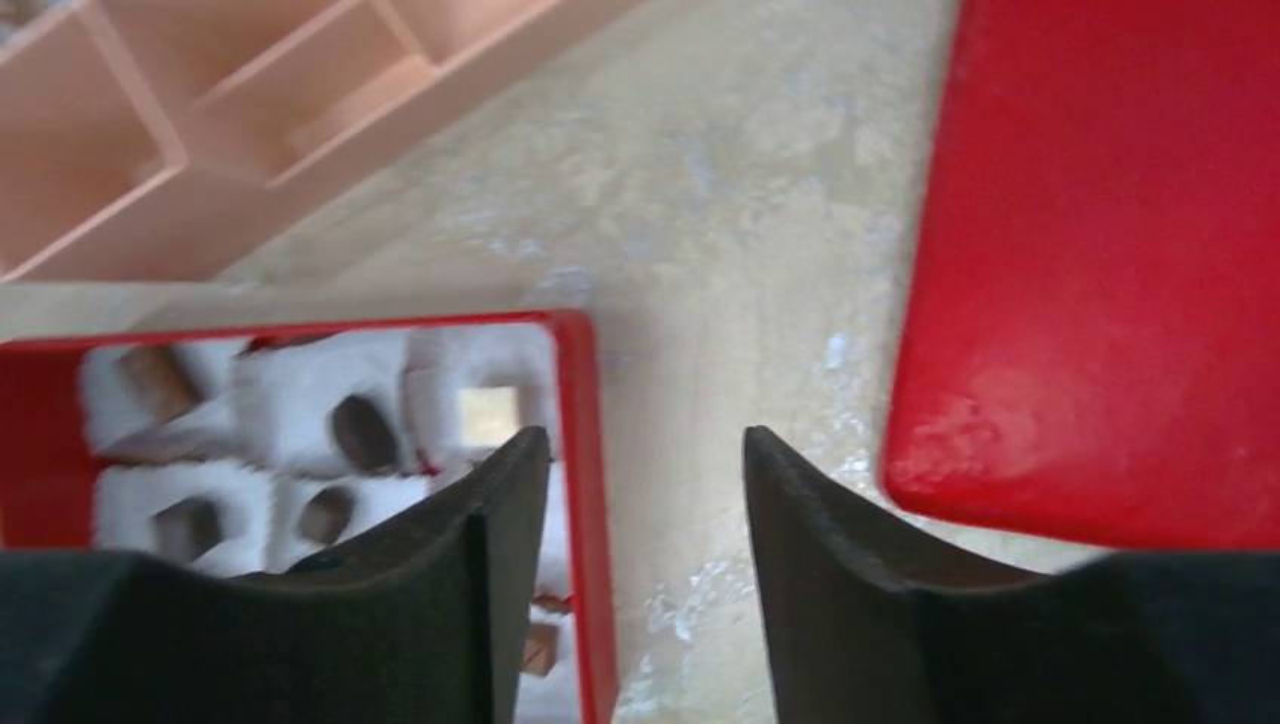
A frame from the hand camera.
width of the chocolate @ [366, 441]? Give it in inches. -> 0.9 inches
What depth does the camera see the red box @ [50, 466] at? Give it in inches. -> 11.5 inches
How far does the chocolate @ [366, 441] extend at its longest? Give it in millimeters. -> 38 millimeters
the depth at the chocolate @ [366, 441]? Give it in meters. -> 0.296 meters
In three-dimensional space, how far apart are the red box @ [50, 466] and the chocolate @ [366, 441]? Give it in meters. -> 0.143 meters
